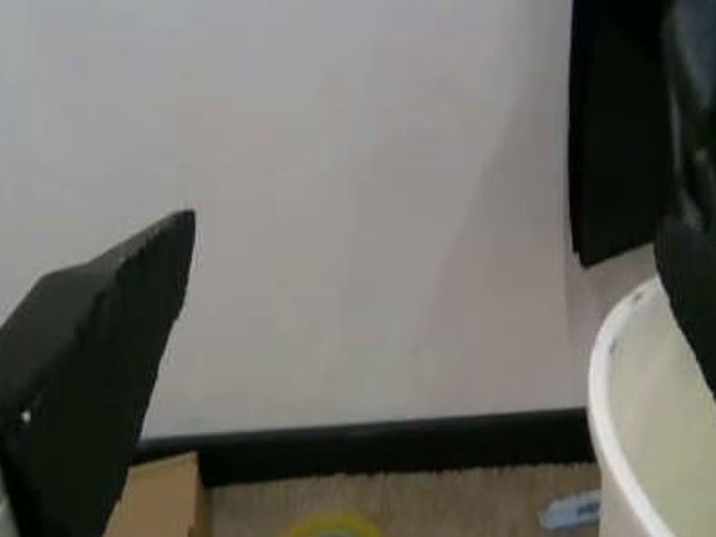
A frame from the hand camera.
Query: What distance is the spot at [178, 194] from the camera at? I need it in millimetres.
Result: 541
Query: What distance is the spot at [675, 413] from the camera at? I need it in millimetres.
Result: 385
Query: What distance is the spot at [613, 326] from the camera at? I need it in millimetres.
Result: 345
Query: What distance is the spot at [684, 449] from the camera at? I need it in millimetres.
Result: 392
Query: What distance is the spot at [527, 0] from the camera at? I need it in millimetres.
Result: 474
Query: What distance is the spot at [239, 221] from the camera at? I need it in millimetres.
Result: 551
